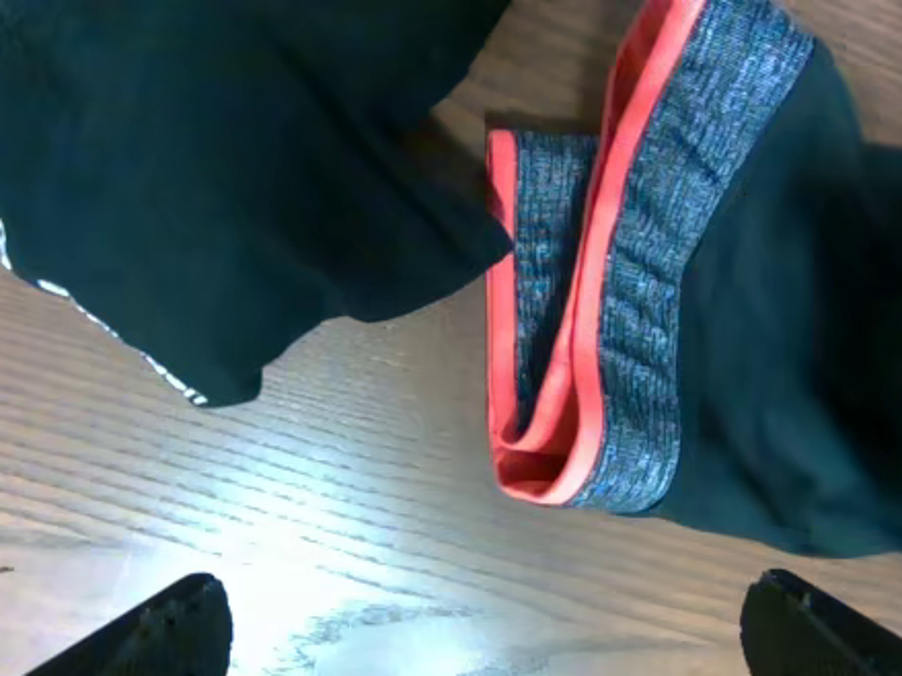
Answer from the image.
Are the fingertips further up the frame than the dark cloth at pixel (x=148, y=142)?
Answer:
No.
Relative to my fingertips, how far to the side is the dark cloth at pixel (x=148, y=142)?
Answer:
9.9 cm to the left.
